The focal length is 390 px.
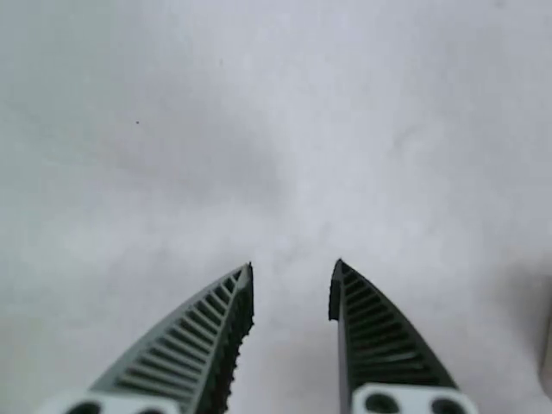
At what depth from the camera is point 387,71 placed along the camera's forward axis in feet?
0.476

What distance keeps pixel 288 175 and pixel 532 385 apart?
14.6cm

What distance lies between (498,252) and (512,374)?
5.7 cm

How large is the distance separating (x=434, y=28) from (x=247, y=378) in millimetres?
155

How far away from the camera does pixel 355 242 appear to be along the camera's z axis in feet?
0.506

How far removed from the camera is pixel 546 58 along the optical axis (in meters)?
0.148

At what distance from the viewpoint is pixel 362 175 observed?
0.150m

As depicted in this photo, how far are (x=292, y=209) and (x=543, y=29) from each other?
4.56 inches

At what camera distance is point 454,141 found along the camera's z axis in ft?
0.498

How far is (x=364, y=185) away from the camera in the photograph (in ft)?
0.495

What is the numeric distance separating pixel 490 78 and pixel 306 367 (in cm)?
13.5

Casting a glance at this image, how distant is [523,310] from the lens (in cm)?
16.6

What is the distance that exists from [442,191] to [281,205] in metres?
0.064

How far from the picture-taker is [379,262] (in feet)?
0.514

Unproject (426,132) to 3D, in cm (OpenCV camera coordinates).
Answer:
(6.1, -2.7, 15.0)

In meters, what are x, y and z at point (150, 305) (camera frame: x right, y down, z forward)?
(-0.047, 0.042, 0.159)

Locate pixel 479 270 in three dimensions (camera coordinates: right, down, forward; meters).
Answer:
(0.087, 0.028, 0.162)

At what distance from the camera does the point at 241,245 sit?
0.153m
